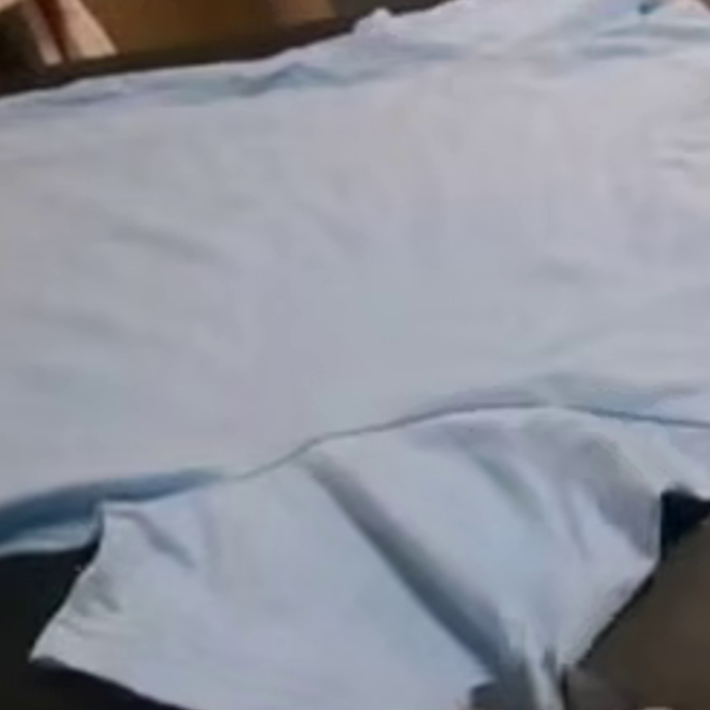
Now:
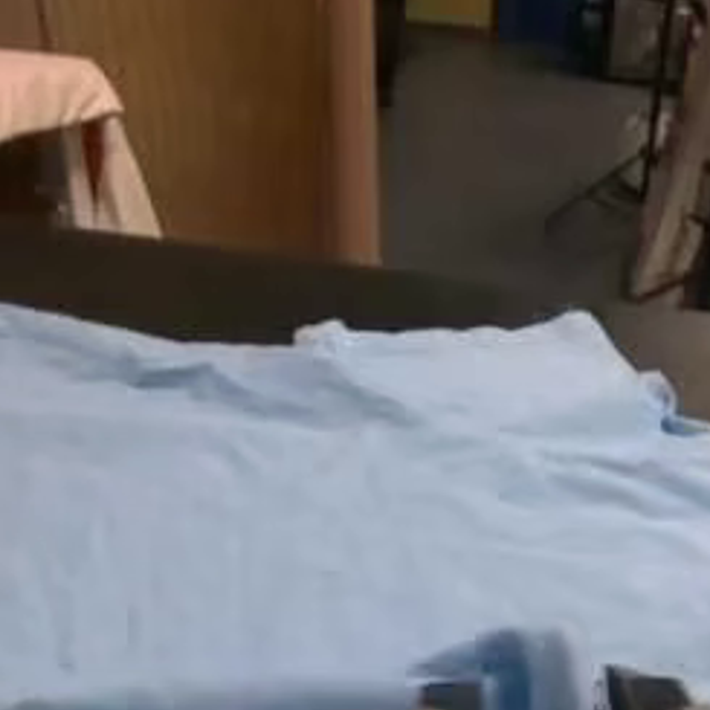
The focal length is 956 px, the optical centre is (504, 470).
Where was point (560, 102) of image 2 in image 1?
out of view
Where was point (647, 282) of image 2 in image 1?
hidden
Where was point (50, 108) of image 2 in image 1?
out of view
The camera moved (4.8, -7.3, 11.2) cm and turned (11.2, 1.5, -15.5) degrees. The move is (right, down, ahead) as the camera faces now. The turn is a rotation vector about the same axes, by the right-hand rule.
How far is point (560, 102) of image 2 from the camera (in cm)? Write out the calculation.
In image 1: out of view, so can't triangulate
Depth by eye ~ 500.2 cm
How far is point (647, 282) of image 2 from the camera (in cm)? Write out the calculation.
In image 1: hidden, so can't triangulate
Depth by eye ~ 257.8 cm
